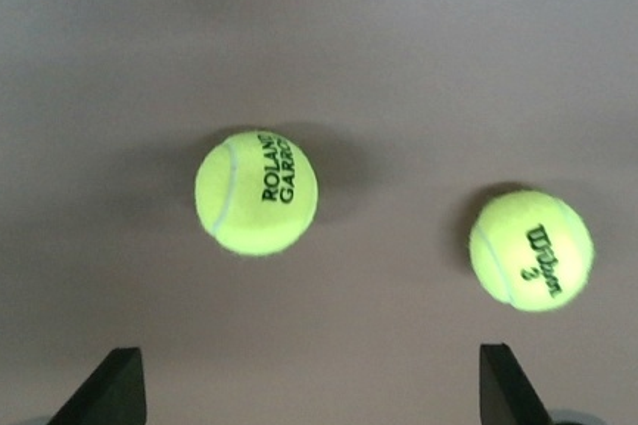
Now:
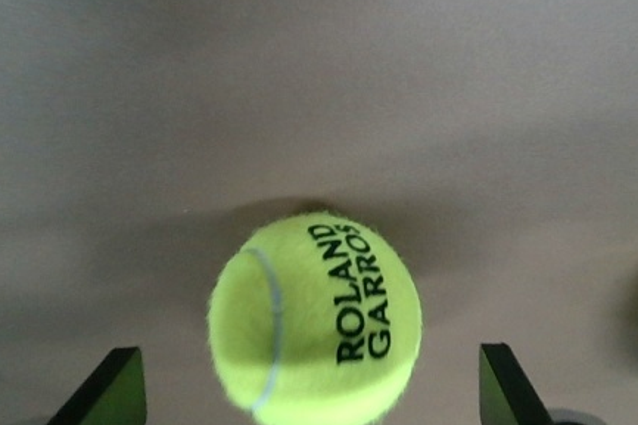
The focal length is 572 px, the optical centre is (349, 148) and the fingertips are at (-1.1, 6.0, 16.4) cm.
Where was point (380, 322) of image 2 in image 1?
[288, 184]
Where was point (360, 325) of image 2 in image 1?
[276, 182]
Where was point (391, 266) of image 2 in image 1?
[300, 159]
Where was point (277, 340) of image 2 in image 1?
[231, 186]
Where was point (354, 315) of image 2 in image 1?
[274, 176]
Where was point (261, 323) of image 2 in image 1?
[224, 177]
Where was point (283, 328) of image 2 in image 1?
[236, 179]
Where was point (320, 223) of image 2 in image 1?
[265, 134]
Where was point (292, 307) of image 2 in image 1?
[241, 169]
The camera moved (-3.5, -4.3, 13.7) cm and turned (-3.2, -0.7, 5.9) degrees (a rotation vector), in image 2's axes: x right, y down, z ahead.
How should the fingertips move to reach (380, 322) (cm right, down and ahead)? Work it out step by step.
Match in image 1: (288, 184)
Lens distortion: small
Without the rotation = (288, 184) rotated by (3.2, 0.7, -5.9) degrees = (298, 158)
Parallax in y = 158 - 322 = -164 px
Pixels from centre = 158 - 148 = 10 px
Depth = (focal length * move down - pixels from centre * move ahead) / parallax = (572 * (-4.3) - 10 * 13.7) / (-164) = (-2459.6 - 137) / (-164) = -2596.6 / (-164) = 15.8 cm
Right of the camera = (x - centre x) * depth / focal length = (380 - 349) * 15.8 / 572 = 0.9 cm
Down from the camera = (y - centre y) * depth / focal length = (322 - 148) * 15.8 / 572 = 4.8 cm
From the fingertips = (right, down, depth) - fingertips = (0.9, 4.8, 15.8) - (-1.1, 6.0, 16.4) = (2.0, -1.2, -0.6) cm
Between the fingers? maybe
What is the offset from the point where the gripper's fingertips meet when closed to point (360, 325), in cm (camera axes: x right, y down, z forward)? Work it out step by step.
Match in image 1: (276, 182)
Lens distortion: small
Without the rotation = (276, 182) rotated by (3.2, 0.7, -5.9) degrees = (285, 157)
Parallax in y = 157 - 325 = -168 px
Pixels from centre = 157 - 148 = 9 px
Depth = (focal length * move down - pixels from centre * move ahead) / parallax = (572 * (-4.3) - 9 * 13.7) / (-168) = (-2459.6 - 123.3) / (-168) = -2582.9 / (-168) = 15.4 cm
Right of the camera = (x - centre x) * depth / focal length = (360 - 349) * 15.4 / 572 = 0.3 cm
Down from the camera = (y - centre y) * depth / focal length = (325 - 148) * 15.4 / 572 = 4.8 cm
From the fingertips = (right, down, depth) - fingertips = (0.3, 4.8, 15.4) - (-1.1, 6.0, 16.4) = (1.4, -1.2, -1.0) cm
Between the fingers? maybe
